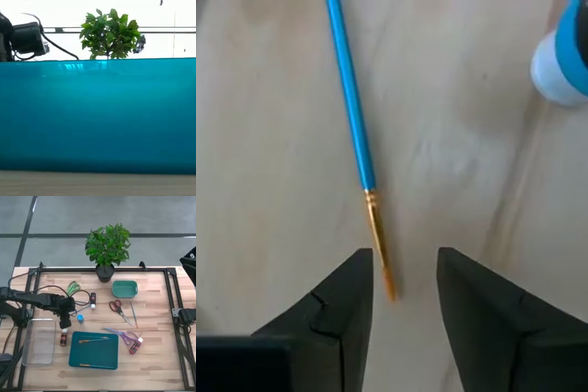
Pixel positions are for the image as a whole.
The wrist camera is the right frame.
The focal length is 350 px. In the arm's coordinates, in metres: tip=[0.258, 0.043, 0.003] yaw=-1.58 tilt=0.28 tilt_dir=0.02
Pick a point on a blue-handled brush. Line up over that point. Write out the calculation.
Blue-handled brush: pixel (348, 103)
Going straight down, the gripper lands at: (404, 249)
Offset right in the image ≈ -0.019 m
Offset up in the image ≈ 0.051 m
Image right, in the arm's axes = (cos(yaw), sin(yaw)) = (cos(-1.58), sin(-1.58)) = (-0.009, -1.000)
Image up, in the arm's axes = (-sin(yaw), cos(yaw)) = (1.000, -0.009)
Move = offset right × image right + offset up × image up = -0.019 × (-0.009, -1.000) + 0.051 × (1.000, -0.009) = (0.051, 0.019) m
Target = tip + move = (0.258, 0.043) + (0.051, 0.019) = (0.309, 0.062) m
Length of the move = √(0.051² + 0.019²) = 0.054 m
Lined up to begin with (within 0.02 m)? 0.054 ≥ 0.02, so no
